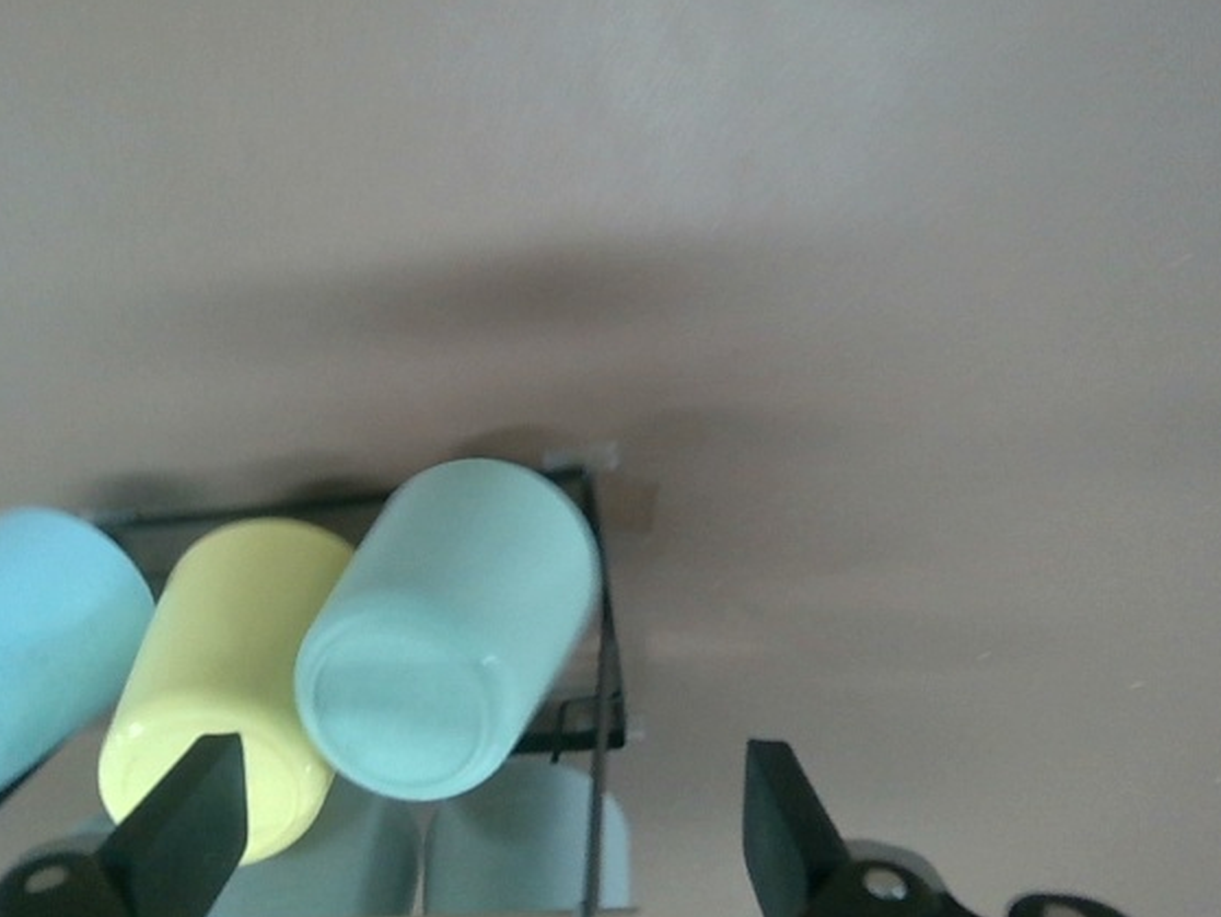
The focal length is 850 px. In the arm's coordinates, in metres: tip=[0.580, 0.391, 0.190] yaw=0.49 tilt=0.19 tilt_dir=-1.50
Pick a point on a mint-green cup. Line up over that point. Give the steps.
Mint-green cup: pixel (445, 627)
Going straight down, the gripper lands at: (532, 615)
Gap right in the picture ≈ -0.018 m
Gap up in the picture ≈ 0.006 m
Picture right, in the arm's axes = (cos(yaw), sin(yaw)) = (cos(0.49), sin(0.49)) = (0.882, 0.471)
Picture up, in the arm's axes = (-sin(yaw), cos(yaw)) = (-0.471, 0.882)
Move = gap right × picture right + gap up × picture up = -0.018 × (0.882, 0.471) + 0.006 × (-0.471, 0.882) = (-0.019, -0.003) m
Goal = tip + move = (0.580, 0.391) + (-0.019, -0.003) = (0.561, 0.388) m
Distance to move = √((-0.019)² + (-0.003)²) = 0.019 m
Lined up before the move (within 0.02 m)? 0.019 < 0.02, so yes
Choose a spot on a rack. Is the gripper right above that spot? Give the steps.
Rack: pixel (609, 666)
Going straight down, the gripper lands at: (532, 615)
Gap right in the picture ≈ 0.019 m
Gap up in the picture ≈ -0.088 m
Picture right, in the arm's axes = (cos(yaw), sin(yaw)) = (cos(0.49), sin(0.49)) = (0.882, 0.471)
Picture up, in the arm's axes = (-sin(yaw), cos(yaw)) = (-0.471, 0.882)
Move = gap right × picture right + gap up × picture up = 0.019 × (0.882, 0.471) + (-0.088) × (-0.471, 0.882) = (0.058, -0.069) m
Goal = tip + move = (0.580, 0.391) + (0.058, -0.069) = (0.638, 0.322) m
Distance to move = √(0.058² + (-0.069)²) = 0.090 m
Lined up (within 0.02 m)? 0.090 ≥ 0.02, so no
